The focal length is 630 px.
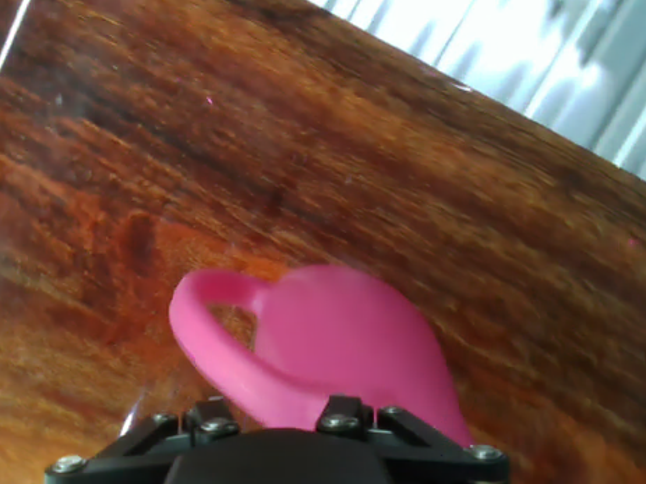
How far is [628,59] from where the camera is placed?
51.1 cm

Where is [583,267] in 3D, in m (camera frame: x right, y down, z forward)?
(0.210, 0.020, 0.525)

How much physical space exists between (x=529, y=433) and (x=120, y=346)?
35.3 centimetres

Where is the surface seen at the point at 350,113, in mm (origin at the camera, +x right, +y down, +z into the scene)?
(23, -106, 519)

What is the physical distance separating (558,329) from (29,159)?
0.467 meters

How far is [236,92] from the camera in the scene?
0.521 m

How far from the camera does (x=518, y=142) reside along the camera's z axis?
51.8 cm

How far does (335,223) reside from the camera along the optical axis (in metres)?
0.528

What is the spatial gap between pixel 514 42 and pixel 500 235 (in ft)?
0.506

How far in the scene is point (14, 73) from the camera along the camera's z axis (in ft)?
1.723

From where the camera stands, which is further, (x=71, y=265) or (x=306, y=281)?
(x=71, y=265)

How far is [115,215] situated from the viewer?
0.533 m

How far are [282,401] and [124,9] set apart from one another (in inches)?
14.64

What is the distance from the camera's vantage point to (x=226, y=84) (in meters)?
0.520

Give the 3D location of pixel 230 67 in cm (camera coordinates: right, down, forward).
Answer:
(-7.7, -14.5, 51.9)

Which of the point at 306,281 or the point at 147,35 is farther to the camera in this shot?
the point at 147,35

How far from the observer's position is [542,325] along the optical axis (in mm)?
530

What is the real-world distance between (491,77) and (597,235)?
0.501 ft

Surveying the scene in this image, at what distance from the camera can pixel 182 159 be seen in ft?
1.729

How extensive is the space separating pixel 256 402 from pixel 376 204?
25.2 centimetres

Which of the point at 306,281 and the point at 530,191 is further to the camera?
the point at 530,191
